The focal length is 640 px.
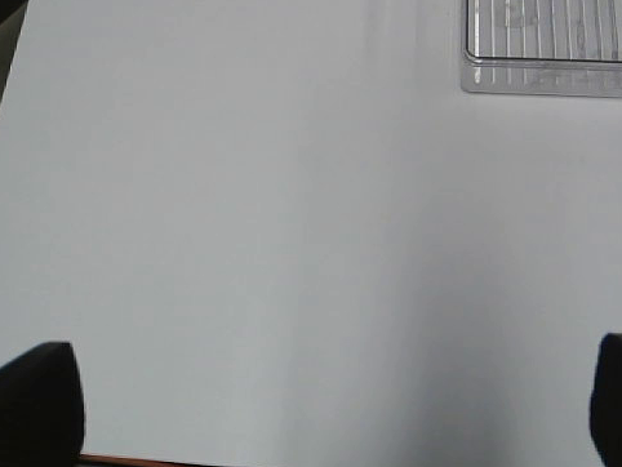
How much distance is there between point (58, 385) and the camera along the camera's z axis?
112 millimetres

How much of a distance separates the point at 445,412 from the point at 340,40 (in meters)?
0.27

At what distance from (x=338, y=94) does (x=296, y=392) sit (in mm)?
208

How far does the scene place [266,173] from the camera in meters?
0.44

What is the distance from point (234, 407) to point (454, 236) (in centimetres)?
17.5

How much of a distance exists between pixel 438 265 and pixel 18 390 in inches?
13.13

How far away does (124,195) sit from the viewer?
43.8cm

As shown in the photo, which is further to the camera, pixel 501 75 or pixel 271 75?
pixel 271 75

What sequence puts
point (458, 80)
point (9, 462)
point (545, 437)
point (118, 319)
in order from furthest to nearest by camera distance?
point (458, 80) > point (118, 319) > point (545, 437) > point (9, 462)

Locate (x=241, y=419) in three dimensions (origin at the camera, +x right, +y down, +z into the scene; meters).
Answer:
(-0.041, 0.111, 0.387)

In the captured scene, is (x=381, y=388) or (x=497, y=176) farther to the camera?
(x=497, y=176)

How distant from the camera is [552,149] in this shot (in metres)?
0.43

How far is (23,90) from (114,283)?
16.4 centimetres

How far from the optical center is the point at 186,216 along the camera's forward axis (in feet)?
1.41

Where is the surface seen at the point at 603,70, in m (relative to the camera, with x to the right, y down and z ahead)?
(0.192, -0.107, 0.411)

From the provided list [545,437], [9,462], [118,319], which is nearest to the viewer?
[9,462]

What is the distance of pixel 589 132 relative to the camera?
0.43 metres

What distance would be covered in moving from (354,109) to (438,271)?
13.1 cm

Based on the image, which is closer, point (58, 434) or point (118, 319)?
point (58, 434)

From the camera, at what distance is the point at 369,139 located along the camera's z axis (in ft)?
1.44

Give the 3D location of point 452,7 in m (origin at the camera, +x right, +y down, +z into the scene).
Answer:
(0.106, -0.169, 0.470)

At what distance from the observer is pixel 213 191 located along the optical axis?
0.43 meters

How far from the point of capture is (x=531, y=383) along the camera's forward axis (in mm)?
382
